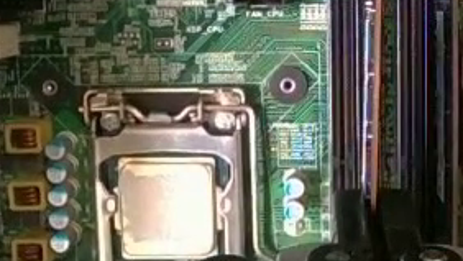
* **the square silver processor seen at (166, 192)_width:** 30 mm.
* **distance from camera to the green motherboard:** 203 mm.
